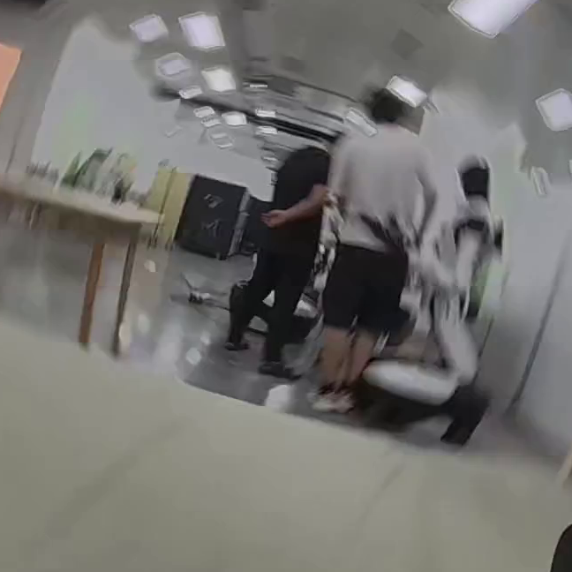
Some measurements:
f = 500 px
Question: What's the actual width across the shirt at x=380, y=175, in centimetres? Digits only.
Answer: 54.3

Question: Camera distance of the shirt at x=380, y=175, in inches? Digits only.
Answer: 100.0

